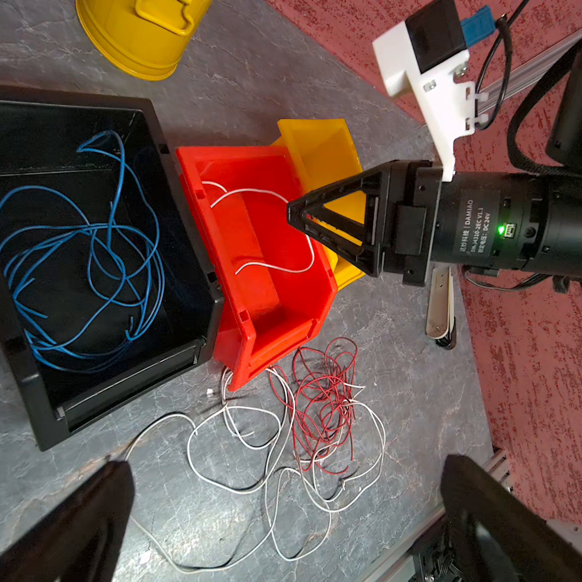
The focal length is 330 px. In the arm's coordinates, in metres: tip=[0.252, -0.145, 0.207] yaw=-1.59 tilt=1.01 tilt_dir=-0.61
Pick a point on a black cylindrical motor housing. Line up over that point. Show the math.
Black cylindrical motor housing: pixel (480, 227)
Going straight down, the gripper lands at: (105, 431)
Gap right in the picture ≈ 0.133 m
Gap up in the picture ≈ 0.110 m
Picture right, in the arm's axes = (cos(yaw), sin(yaw)) = (cos(-1.59), sin(-1.59)) = (-0.019, -1.000)
Picture up, in the arm's axes = (-sin(yaw), cos(yaw)) = (1.000, -0.019)
Move = gap right × picture right + gap up × picture up = 0.133 × (-0.019, -1.000) + 0.110 × (1.000, -0.019) = (0.107, -0.135) m
Target = tip + move = (0.252, -0.145) + (0.107, -0.135) = (0.359, -0.280) m
Length of the move = √(0.107² + (-0.135)²) = 0.172 m
Already lined up (within 0.02 m)? 0.172 ≥ 0.02, so no
